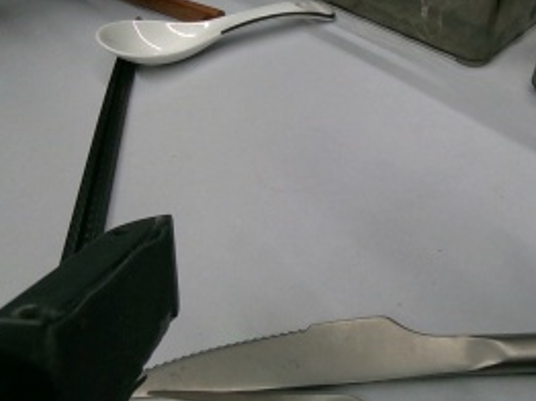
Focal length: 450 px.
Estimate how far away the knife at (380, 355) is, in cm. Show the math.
Real size ~ 1.9 cm
Opposite edges: (378, 317), (382, 378)
Size in the image = sqrt((382 - 378)**2 + (378 - 317)**2) = 61 px
Depth = focal length * real size / size in the image = 450 * 1.9 / 61 = 14.0 cm
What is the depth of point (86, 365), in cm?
6.0
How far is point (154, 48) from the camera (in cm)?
25.4
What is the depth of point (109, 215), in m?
0.19
